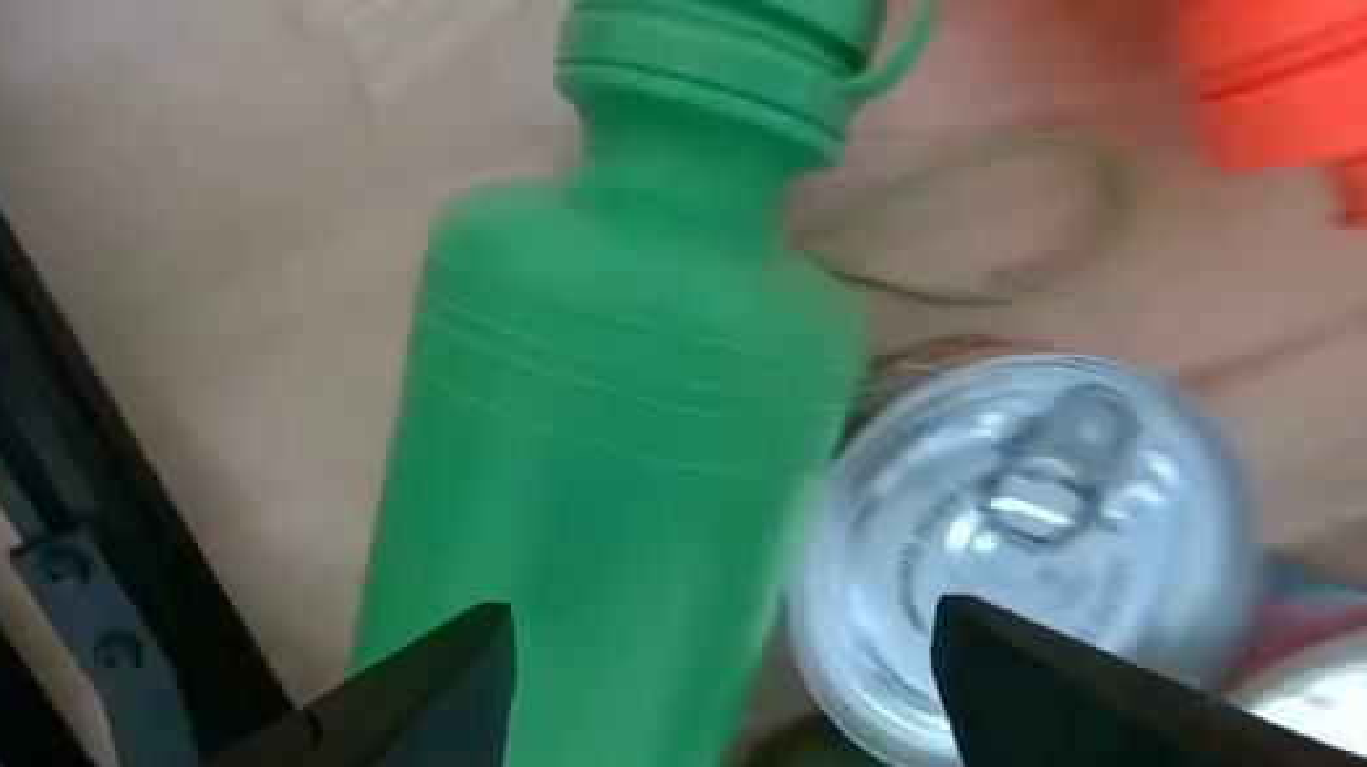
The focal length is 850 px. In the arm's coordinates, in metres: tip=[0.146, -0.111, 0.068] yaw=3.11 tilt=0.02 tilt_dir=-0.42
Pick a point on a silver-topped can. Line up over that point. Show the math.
Silver-topped can: pixel (1029, 554)
Where the gripper would land: (713, 564)
Offset right in the image ≈ 0.060 m
Offset up in the image ≈ -0.011 m
Image right, in the arm's axes = (cos(yaw), sin(yaw)) = (cos(3.11), sin(3.11)) = (-1.000, 0.032)
Image up, in the arm's axes = (-sin(yaw), cos(yaw)) = (-0.032, -1.000)
Move = offset right × image right + offset up × image up = 0.060 × (-1.000, 0.032) + (-0.011) × (-0.032, -1.000) = (-0.060, 0.013) m
New position = tip + move = (0.146, -0.111) + (-0.060, 0.013) = (0.086, -0.098) m
Length of the move = √((-0.060)² + 0.013²) = 0.061 m
Lined up already (within 0.02 m)? 0.061 ≥ 0.02, so no
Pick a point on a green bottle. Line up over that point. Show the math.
Green bottle: pixel (614, 496)
Where the gripper would land: (713, 564)
Offset right in the image ≈ -0.015 m
Offset up in the image ≈ 0.012 m
Image right, in the arm's axes = (cos(yaw), sin(yaw)) = (cos(3.11), sin(3.11)) = (-1.000, 0.032)
Image up, in the arm's axes = (-sin(yaw), cos(yaw)) = (-0.032, -1.000)
Move = offset right × image right + offset up × image up = -0.015 × (-1.000, 0.032) + 0.012 × (-0.032, -1.000) = (0.015, -0.012) m
New position = tip + move = (0.146, -0.111) + (0.015, -0.012) = (0.161, -0.123) m
Length of the move = √(0.015² + (-0.012)²) = 0.019 m
Lined up already (within 0.02 m)? 0.019 < 0.02, so yes
